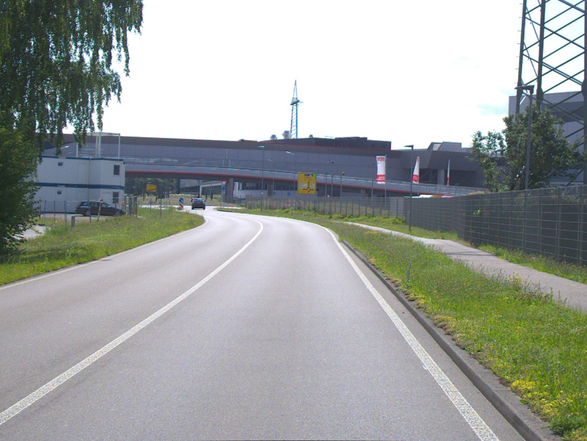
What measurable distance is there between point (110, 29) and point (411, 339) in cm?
2384

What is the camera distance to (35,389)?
10.1 m

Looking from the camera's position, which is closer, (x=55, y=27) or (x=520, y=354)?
(x=520, y=354)

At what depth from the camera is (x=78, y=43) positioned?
117 ft

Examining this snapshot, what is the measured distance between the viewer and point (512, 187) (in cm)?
4544

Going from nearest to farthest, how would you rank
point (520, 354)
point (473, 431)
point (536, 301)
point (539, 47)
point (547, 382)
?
point (473, 431) < point (547, 382) < point (520, 354) < point (536, 301) < point (539, 47)

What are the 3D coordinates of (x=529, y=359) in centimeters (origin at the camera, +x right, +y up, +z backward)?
(203, -119, -1083)

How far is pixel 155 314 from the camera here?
1702 cm

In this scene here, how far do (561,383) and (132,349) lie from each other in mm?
5520

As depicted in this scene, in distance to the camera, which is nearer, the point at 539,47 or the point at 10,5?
the point at 10,5

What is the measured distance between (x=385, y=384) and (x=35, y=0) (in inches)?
850

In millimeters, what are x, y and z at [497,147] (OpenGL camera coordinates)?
(7792, 2762, -48090)

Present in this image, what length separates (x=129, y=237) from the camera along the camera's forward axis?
42967 millimetres

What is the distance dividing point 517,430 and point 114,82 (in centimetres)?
3272

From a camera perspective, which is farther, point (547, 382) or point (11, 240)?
point (11, 240)

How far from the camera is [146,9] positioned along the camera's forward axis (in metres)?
39.3

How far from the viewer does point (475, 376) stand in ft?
35.6

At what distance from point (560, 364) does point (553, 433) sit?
263 cm

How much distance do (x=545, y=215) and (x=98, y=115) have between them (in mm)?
15600

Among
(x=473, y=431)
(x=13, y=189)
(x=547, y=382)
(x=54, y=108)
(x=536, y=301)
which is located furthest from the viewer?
(x=54, y=108)

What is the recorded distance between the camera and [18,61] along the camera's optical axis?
1365 inches

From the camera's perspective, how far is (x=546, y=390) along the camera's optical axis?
915cm

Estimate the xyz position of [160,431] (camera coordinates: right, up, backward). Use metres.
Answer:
(-0.88, -1.39, -8.31)
